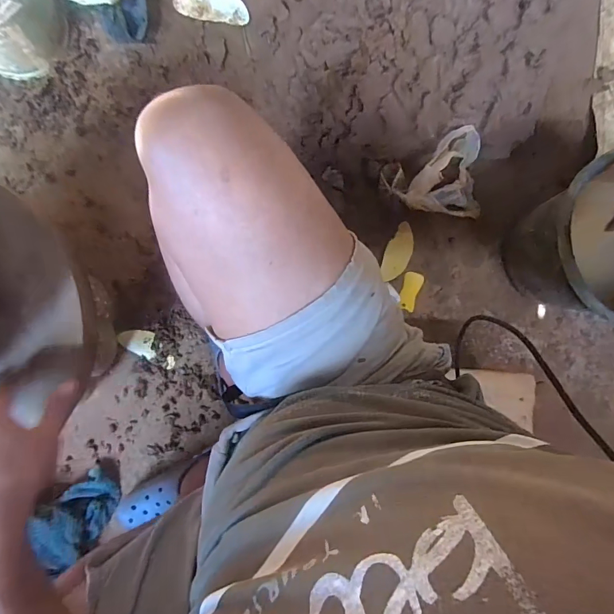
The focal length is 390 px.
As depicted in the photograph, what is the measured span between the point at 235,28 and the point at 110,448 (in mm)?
818

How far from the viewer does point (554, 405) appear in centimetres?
76.9

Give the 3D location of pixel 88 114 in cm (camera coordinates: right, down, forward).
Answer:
(-39.9, -34.9, 74.1)

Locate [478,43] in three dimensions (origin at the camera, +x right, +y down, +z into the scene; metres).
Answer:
(0.282, -0.429, 0.663)

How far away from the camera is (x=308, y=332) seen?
1.230 ft

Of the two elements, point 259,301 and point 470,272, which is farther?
point 470,272

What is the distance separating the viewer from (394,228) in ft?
2.583

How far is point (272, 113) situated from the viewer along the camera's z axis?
30.25 inches

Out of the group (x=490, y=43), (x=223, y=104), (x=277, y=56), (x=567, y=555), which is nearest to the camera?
(x=567, y=555)

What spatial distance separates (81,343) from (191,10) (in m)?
0.664

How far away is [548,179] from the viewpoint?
83.5 centimetres

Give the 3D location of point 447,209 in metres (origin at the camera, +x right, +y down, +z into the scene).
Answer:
(0.269, -0.183, 0.757)

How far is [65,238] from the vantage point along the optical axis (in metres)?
0.717

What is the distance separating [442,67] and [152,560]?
83.1 cm

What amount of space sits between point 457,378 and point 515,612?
382 mm

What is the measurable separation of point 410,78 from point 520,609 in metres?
0.744

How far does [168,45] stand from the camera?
75.0cm

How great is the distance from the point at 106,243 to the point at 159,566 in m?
0.574

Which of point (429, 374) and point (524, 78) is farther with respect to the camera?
point (524, 78)

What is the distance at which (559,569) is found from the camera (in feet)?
0.480

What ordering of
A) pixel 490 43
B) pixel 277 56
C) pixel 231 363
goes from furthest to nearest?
pixel 277 56 → pixel 490 43 → pixel 231 363

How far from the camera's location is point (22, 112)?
2.366ft

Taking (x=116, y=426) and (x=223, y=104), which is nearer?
(x=223, y=104)
